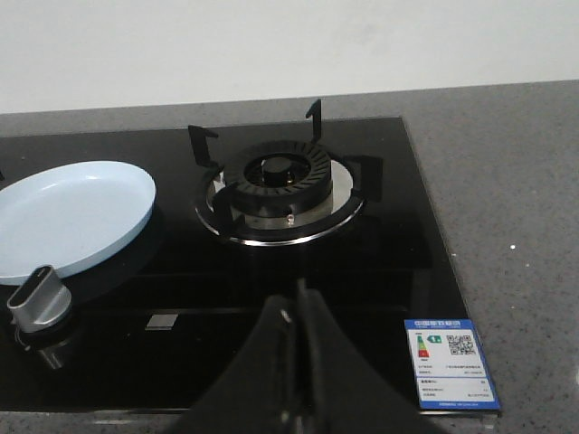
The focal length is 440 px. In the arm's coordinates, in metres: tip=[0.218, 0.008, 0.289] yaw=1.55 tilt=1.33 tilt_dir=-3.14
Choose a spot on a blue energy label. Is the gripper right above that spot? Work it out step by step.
Blue energy label: at (450, 364)
Where the gripper would land: below the image
Offset right in the image ≈ 0.082 m
Offset up in the image ≈ 0.103 m
Image right, in the arm's axes = (cos(yaw), sin(yaw)) = (cos(1.55), sin(1.55)) = (0.021, 1.000)
Image up, in the arm's axes = (-sin(yaw), cos(yaw)) = (-1.000, 0.021)
Move = offset right × image right + offset up × image up = 0.082 × (0.021, 1.000) + 0.103 × (-1.000, 0.021) = (-0.101, 0.084) m
Target = tip + move = (0.218, 0.008) + (-0.101, 0.084) = (0.117, 0.092) m
Distance to move = √((-0.101)² + 0.084²) = 0.131 m
Lined up (within 0.02 m)? 0.131 ≥ 0.02, so no
